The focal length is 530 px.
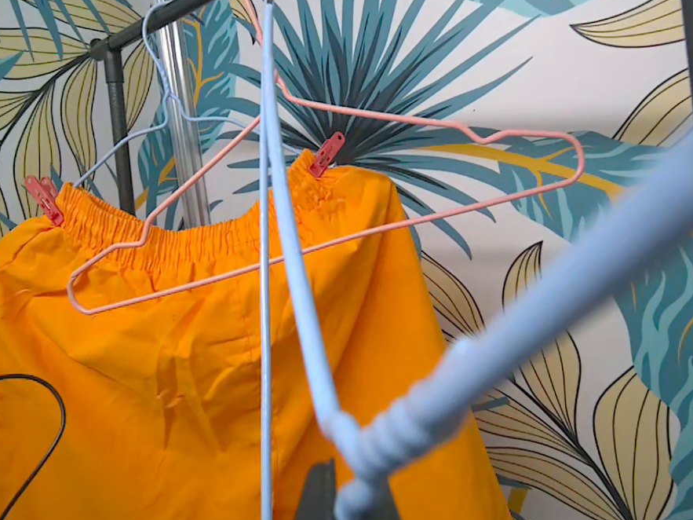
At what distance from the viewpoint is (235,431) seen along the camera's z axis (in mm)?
525

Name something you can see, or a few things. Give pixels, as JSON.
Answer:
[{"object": "bare blue hanger", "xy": [403, 428]}]

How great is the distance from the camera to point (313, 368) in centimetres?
10.1

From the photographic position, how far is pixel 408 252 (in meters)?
0.499

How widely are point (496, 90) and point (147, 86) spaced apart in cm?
57.1

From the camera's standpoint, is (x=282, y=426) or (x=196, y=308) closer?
(x=196, y=308)

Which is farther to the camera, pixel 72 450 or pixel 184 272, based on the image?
pixel 72 450

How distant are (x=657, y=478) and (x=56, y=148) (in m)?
0.865

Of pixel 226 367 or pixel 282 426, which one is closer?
pixel 226 367

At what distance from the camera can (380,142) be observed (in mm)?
739

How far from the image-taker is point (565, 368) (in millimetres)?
672

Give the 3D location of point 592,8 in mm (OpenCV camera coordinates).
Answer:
(275, -263, 565)

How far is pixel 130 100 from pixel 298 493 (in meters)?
0.614

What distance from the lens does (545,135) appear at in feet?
2.040

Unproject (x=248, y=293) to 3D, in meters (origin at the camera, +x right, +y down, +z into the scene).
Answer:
(-0.084, 0.024, 0.458)

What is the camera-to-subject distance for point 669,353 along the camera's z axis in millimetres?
607

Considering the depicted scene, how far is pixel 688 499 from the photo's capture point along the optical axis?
0.631m

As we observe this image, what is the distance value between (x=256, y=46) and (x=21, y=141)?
0.358m
